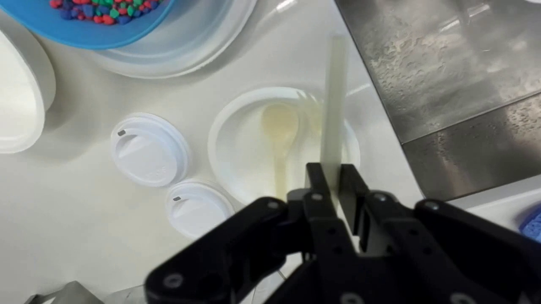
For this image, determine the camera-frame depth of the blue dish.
about 22.6 cm
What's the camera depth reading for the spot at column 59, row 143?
about 36.4 cm
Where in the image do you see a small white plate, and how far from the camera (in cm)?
column 236, row 147, 32.2 cm
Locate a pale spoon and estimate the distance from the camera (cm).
column 280, row 122, 29.5 cm
